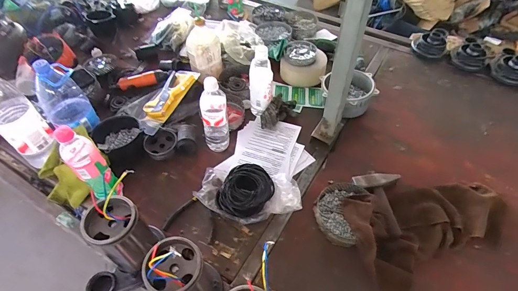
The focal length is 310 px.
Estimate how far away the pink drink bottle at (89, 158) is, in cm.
66.4
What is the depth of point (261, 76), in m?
0.828
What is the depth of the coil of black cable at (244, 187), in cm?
72.8
